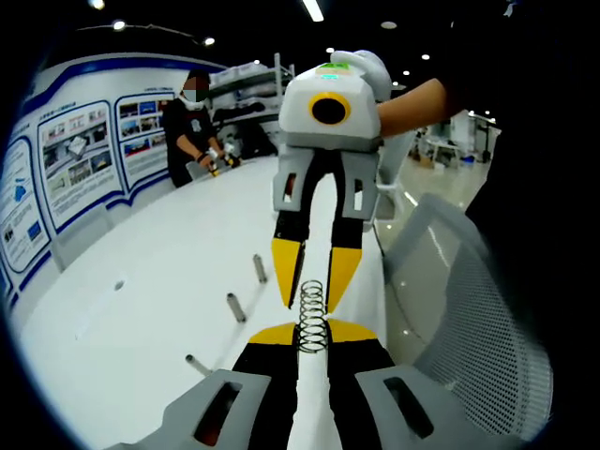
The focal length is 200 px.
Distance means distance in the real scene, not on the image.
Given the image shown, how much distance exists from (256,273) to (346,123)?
32.6 centimetres

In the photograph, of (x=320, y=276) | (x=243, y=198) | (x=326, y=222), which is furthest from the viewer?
(x=243, y=198)

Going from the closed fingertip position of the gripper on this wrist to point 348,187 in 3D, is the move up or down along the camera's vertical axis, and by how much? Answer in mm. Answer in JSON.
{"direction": "up", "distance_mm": 90}

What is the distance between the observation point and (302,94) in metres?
0.106

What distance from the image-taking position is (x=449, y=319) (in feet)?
0.647

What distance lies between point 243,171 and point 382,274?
3.916 feet

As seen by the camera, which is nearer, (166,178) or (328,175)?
(328,175)

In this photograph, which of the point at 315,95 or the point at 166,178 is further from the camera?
the point at 166,178

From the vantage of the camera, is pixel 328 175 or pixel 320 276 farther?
pixel 328 175

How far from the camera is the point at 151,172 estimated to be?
1.777 meters

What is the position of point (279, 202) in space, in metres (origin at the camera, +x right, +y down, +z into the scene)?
(-0.019, -0.021, 0.147)

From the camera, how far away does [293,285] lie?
134mm

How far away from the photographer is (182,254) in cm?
44.4

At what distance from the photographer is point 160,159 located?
1875 millimetres

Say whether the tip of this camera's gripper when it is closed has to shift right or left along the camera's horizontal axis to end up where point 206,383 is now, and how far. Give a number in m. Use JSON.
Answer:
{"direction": "left", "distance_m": 0.038}

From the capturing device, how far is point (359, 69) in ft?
0.350

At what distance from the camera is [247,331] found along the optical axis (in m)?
0.261

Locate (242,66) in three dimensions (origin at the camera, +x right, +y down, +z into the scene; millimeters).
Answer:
(-823, -2123, 1834)

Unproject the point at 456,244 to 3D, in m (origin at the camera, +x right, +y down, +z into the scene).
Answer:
(0.220, 0.021, 0.230)

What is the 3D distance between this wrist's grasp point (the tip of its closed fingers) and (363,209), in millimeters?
86

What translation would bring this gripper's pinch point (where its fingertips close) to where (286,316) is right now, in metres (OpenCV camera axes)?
(-0.033, 0.075, 0.170)

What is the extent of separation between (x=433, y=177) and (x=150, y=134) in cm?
488.0

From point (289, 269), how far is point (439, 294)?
24.3 cm

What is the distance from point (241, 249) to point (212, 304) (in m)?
0.169

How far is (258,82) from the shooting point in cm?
212.0

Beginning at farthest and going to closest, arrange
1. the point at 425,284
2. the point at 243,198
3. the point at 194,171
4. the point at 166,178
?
the point at 166,178
the point at 194,171
the point at 243,198
the point at 425,284

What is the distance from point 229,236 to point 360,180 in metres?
0.445
